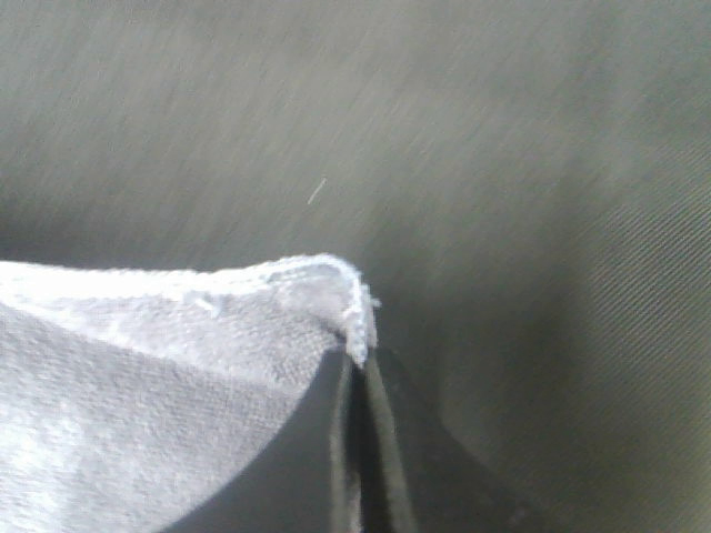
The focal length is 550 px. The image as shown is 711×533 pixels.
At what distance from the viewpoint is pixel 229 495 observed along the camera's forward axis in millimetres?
67

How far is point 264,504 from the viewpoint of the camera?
0.213ft

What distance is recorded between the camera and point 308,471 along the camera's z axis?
0.073 metres

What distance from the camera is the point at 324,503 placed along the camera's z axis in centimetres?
6.5

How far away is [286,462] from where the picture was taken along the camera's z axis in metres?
0.075

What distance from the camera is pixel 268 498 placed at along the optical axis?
0.066 meters

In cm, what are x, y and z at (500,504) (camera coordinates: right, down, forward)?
(1.7, 3.0, 6.5)

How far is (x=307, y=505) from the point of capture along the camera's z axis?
6.4cm

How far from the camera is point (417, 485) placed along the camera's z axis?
0.070 meters

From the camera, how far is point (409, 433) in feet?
0.273
